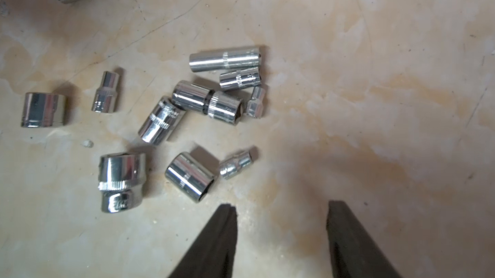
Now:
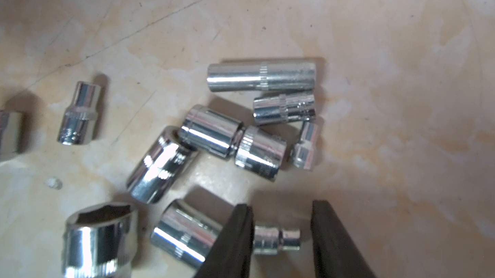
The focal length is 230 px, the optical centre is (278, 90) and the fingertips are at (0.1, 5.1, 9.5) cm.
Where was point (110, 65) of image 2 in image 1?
[125, 60]
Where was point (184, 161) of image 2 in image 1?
[176, 116]
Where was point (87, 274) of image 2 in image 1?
[114, 186]
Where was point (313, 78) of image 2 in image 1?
[258, 58]
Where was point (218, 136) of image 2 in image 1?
[196, 98]
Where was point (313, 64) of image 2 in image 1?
[258, 49]
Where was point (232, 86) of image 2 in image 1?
[206, 67]
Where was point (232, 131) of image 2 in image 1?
[205, 94]
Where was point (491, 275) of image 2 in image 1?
[382, 181]
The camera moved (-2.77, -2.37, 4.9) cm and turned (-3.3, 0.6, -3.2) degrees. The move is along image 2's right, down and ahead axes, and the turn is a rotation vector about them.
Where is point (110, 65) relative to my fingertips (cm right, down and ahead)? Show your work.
Same point in image 1: (125, 60)
Lens distortion: small, but non-square pixels can throw off triangulation
Estimated depth: about 11.3 cm
Right of the camera = (x - centre x) * depth / focal length = (110 - 278) * 11.3 / 230 = -8.3 cm
Down from the camera = (y - centre y) * depth / focal length = (65 - 90) * 11.3 / 230 = -1.2 cm
Offset = (right, down, depth) - fingertips = (-8.3, -1.2, 11.3) - (0.1, 5.1, 9.5) = (-8.4, -6.3, 1.8) cm
Between the fingers? no
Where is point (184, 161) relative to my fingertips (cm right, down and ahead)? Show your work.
Same point in image 1: (176, 116)
Lens distortion: small
Corrected for the turn = (176, 116) rotated by (3.3, -0.6, 3.2) degrees = (173, 97)
Parallax in y = 97 - 161 = -64 px
Pixels from centre = 97 - 90 = 7 px
Depth = (focal length * move down - pixels from centre * move ahead) / parallax = (230 * (-2.37) - 7 * 4.9) / (-64) = (-545.1 - 34.3) / (-64) = -579.4 / (-64) = 9.1 cm
Right of the camera: about -3.7 cm
Down from the camera: about 2.6 cm
Offset = (right, down, depth) - fingertips = (-3.7, 2.6, 9.1) - (0.1, 5.1, 9.5) = (-3.8, -2.5, -0.4) cm
Between the fingers? no
